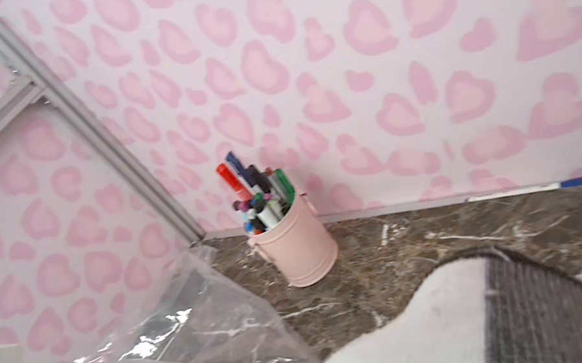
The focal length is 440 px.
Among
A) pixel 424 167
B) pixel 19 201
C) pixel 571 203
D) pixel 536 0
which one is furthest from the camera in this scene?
pixel 19 201

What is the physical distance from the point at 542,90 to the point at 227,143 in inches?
18.21

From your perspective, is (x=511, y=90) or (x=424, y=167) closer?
(x=511, y=90)

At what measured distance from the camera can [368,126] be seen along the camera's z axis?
0.606m

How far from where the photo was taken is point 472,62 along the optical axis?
492mm

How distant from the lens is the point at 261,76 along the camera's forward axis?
0.625m

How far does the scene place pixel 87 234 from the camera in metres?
0.822

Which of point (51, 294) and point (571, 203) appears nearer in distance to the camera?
point (571, 203)

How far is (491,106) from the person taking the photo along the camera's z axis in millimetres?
513

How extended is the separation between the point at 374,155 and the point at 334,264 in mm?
159

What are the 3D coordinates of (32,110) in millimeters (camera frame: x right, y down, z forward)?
(-439, -107, 792)

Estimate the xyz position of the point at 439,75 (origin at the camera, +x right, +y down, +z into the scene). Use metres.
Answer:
(0.173, -0.111, 0.517)

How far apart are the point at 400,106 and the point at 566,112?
0.185 meters

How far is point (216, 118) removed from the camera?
28.13 inches

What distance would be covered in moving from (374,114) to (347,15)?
0.125 m

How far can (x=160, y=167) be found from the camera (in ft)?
2.870

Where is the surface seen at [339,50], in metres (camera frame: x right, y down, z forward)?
(0.061, -0.143, 0.551)

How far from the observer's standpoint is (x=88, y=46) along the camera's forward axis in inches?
28.54

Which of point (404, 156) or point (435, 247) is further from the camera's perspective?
point (404, 156)

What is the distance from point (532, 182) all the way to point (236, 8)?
0.425m

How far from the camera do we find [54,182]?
798mm

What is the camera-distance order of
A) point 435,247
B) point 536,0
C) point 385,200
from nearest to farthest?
point 536,0, point 435,247, point 385,200

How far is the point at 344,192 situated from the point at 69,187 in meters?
0.499
